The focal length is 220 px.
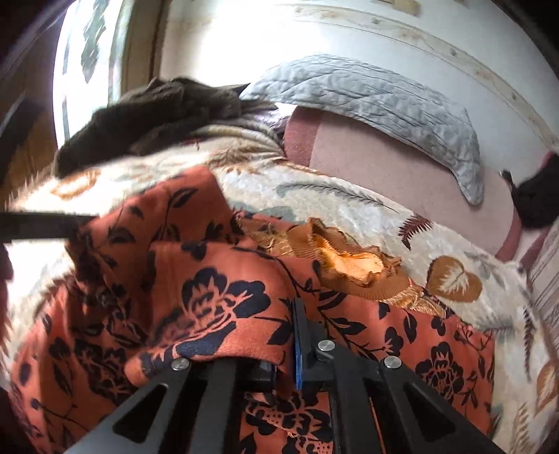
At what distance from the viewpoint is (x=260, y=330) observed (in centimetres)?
8.5

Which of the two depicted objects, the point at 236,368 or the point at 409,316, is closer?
the point at 236,368

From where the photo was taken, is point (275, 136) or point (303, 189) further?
point (275, 136)

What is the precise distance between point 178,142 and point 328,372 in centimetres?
53.8

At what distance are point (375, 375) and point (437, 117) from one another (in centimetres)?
51.8

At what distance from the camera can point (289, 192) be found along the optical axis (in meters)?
0.35

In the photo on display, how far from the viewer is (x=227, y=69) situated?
2.301 ft

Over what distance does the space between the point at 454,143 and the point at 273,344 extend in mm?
525

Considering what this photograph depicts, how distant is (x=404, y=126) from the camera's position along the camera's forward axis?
1.161ft

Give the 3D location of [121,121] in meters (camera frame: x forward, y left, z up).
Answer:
(0.329, 0.378, 0.293)

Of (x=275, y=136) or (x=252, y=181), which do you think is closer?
(x=252, y=181)

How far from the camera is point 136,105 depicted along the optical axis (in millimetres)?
333

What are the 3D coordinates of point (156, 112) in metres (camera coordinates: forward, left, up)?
(0.381, 0.311, 0.327)

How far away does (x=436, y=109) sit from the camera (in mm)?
327

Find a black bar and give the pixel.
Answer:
(42, 225)

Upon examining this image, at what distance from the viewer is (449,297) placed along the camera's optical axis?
24.1 cm

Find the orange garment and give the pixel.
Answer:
(217, 300)

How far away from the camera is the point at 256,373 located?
6.9cm

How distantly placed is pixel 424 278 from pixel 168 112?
64.1cm
